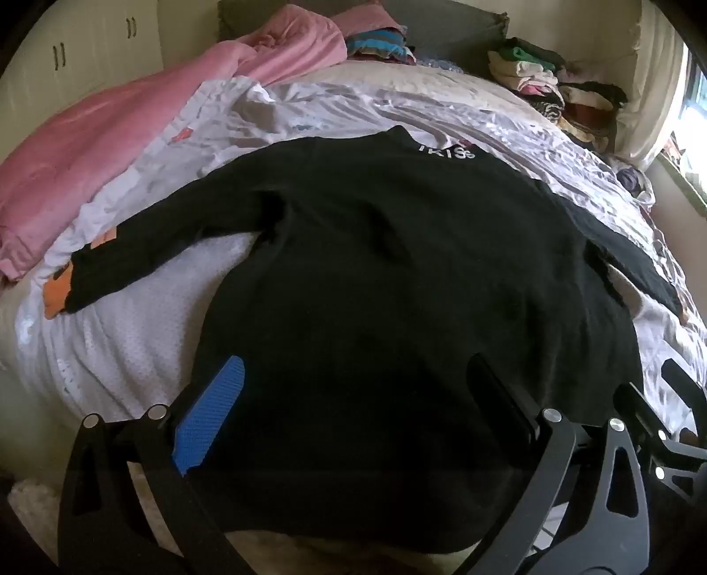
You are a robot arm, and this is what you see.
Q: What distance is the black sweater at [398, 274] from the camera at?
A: Roughly 20.6cm from the viewpoint.
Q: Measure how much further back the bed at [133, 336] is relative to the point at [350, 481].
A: About 3.2cm.
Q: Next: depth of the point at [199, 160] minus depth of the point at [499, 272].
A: I'd say 10.6cm.
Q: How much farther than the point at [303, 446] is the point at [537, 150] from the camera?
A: It's 33.3cm farther away.
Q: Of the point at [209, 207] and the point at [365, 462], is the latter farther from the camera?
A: no
